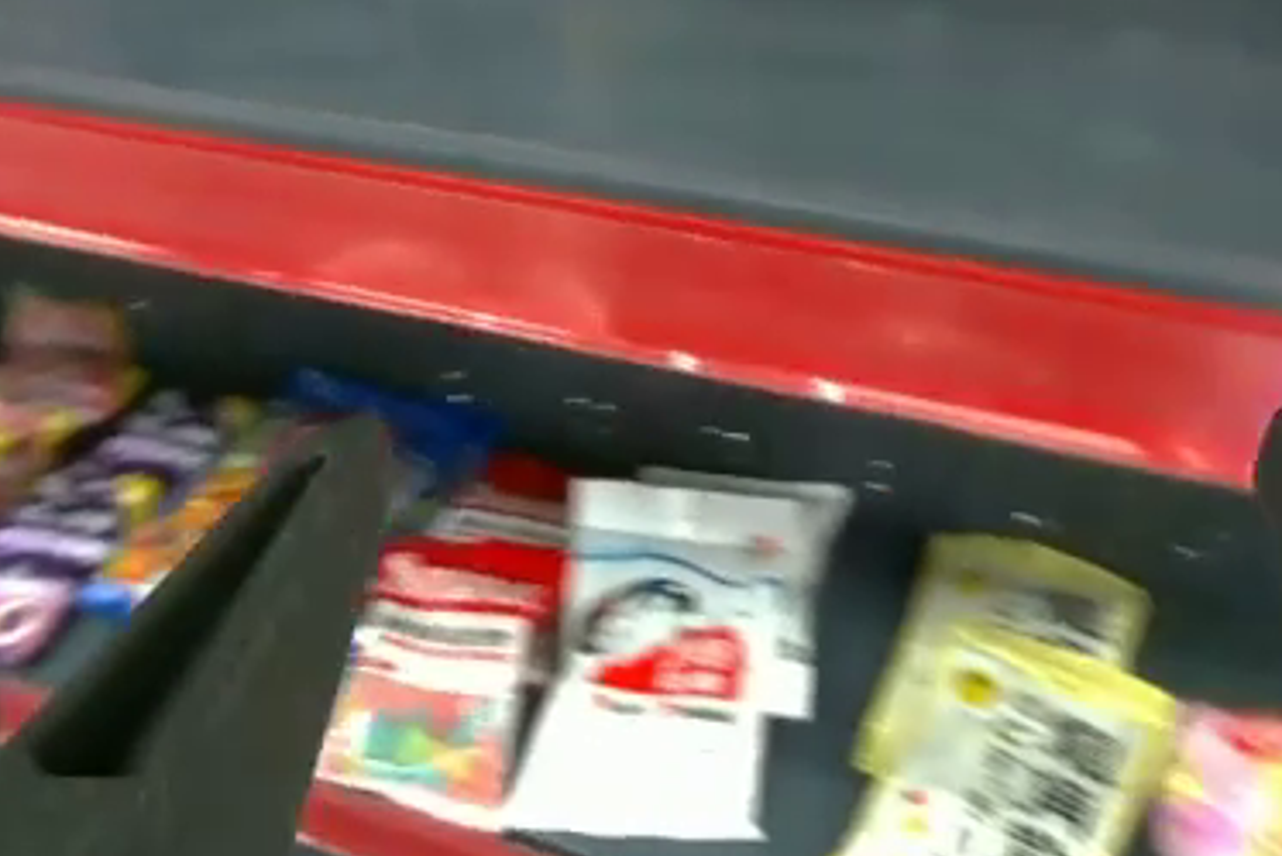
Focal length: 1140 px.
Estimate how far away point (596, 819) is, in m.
0.609
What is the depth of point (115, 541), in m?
0.760
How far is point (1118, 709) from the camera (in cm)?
64.4
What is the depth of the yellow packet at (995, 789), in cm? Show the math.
Real span ≈ 12.3 cm
Opposite edges: (904, 743), (1123, 853)
Span in pixels = √((1123 - 904)² + (853 - 743)²) = 245 px
Distance = focal length · real span / span in pixels = 1140 · 12.3 / 245 = 57.2 cm
